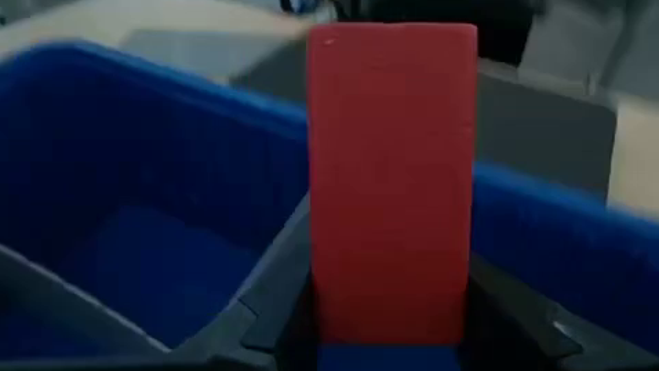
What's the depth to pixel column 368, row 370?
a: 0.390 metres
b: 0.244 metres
a: 0.390 metres
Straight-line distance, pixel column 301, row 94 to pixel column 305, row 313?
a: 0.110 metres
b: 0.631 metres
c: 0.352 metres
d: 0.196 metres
b: 0.631 metres
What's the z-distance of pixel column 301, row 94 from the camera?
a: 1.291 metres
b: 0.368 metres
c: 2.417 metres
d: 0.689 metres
d: 0.689 metres
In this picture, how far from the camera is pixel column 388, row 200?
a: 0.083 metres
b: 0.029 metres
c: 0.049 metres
a: 0.083 metres
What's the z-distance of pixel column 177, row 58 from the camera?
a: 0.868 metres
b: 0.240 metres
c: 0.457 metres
a: 0.868 metres
